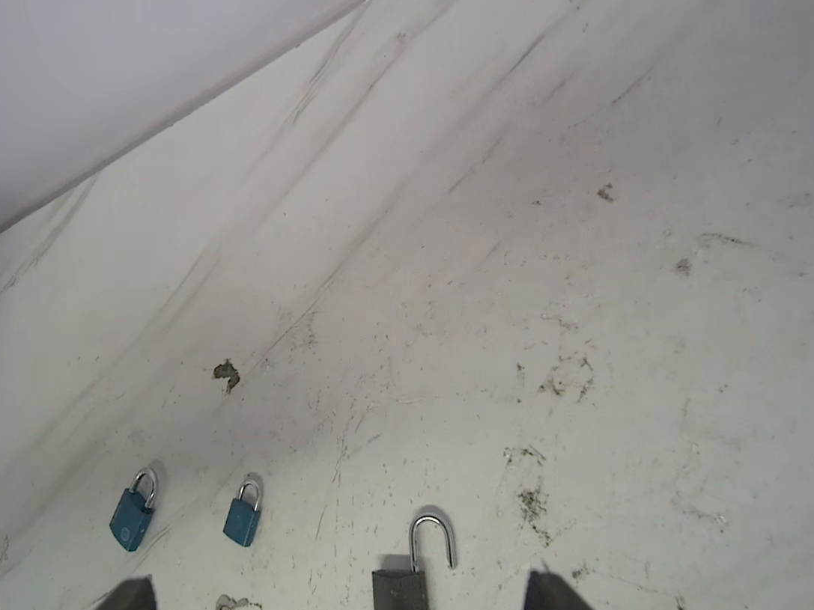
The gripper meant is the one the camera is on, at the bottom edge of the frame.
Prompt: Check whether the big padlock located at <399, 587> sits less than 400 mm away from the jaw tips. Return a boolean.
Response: True

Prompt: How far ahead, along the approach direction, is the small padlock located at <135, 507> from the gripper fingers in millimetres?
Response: The fingertips would come level with the small padlock located at <135, 507> after a forward move of 258 mm.

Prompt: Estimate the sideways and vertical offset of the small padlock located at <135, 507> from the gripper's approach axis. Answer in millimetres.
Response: The in-plane displacement from the gripper axis to the small padlock located at <135, 507> amounts to 167 mm to the left and 247 mm down.

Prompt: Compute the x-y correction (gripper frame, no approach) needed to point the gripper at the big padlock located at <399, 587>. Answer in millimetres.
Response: The in-plane displacement from the gripper axis to the big padlock located at <399, 587> amounts to 41 mm to the right and 178 mm down.

